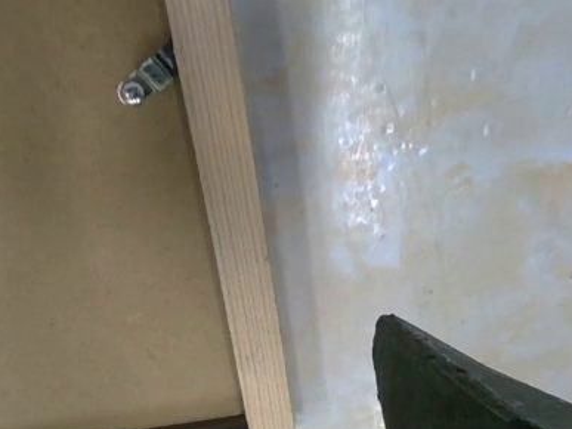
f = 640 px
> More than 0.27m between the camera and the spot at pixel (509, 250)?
no
